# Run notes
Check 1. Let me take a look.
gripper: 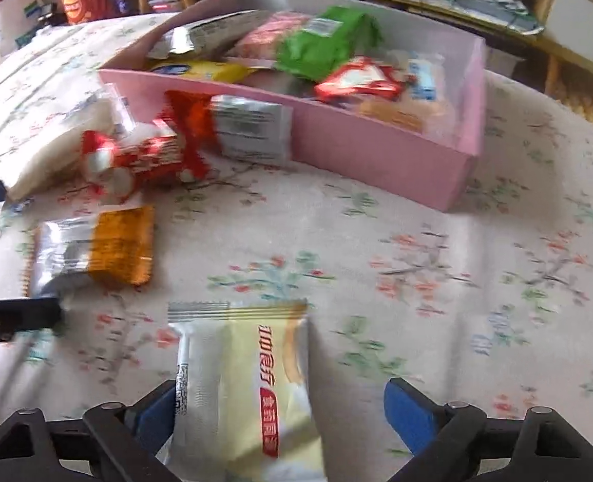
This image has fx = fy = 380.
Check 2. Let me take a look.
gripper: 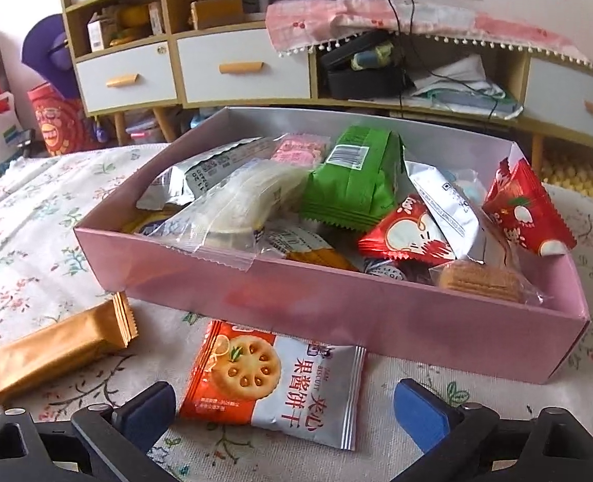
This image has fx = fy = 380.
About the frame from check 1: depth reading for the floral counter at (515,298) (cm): 17.7
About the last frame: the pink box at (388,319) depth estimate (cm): 15.0
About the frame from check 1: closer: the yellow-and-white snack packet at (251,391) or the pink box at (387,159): yellow-and-white snack packet
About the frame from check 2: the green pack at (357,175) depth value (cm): 21.2
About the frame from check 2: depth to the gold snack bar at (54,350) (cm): 15.2
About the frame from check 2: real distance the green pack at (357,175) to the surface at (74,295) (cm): 18.1
